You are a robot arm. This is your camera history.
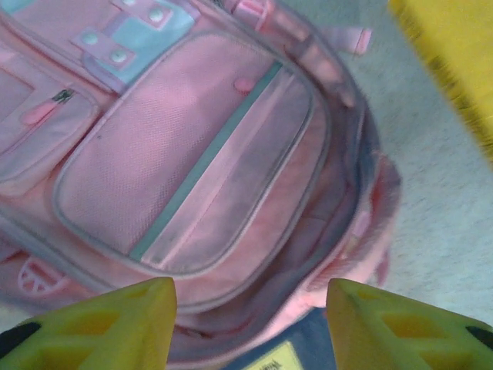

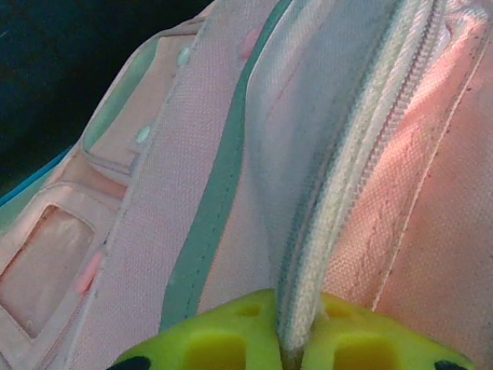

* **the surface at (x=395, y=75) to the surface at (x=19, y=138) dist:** 38.6 centimetres
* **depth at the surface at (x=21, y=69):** 34.1 centimetres
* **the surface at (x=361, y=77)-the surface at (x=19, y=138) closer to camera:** the surface at (x=361, y=77)
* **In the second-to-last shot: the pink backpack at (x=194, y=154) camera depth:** 22.9 centimetres
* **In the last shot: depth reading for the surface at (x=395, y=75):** 7.2 centimetres
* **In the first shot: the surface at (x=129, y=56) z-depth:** 25.9 centimetres
